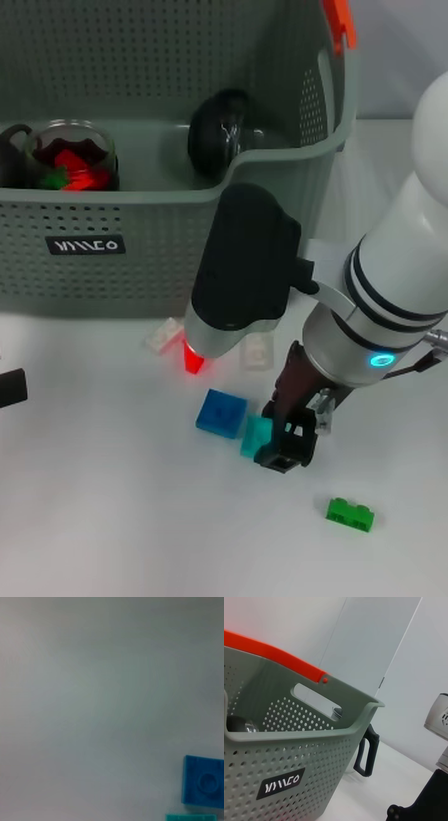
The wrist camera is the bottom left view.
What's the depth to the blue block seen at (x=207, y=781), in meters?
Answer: Around 0.192 m.
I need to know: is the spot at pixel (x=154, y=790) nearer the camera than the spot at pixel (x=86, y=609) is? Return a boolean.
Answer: True
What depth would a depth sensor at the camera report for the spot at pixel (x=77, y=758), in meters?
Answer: Around 0.209 m.
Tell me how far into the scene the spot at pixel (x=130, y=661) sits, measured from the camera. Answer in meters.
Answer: Around 0.228 m.
